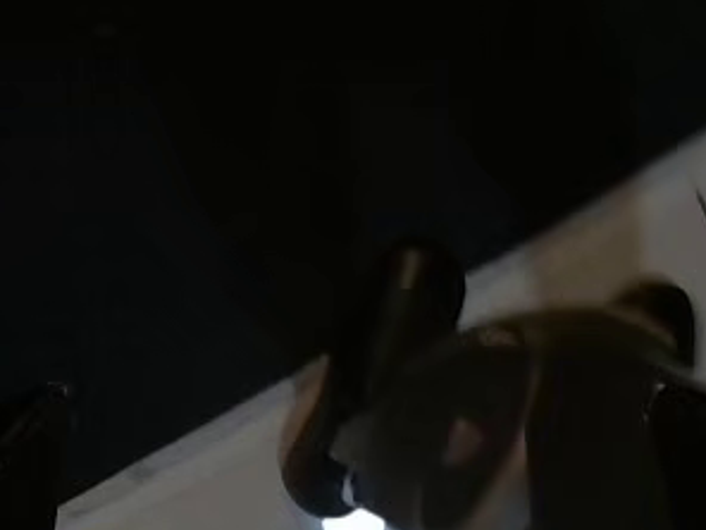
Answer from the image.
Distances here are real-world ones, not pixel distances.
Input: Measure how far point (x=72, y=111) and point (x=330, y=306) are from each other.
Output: 20.5 cm
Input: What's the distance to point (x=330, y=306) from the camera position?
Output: 64.3 cm
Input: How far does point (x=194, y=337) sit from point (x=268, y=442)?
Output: 8.9 cm
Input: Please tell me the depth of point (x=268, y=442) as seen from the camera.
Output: 65.1 cm
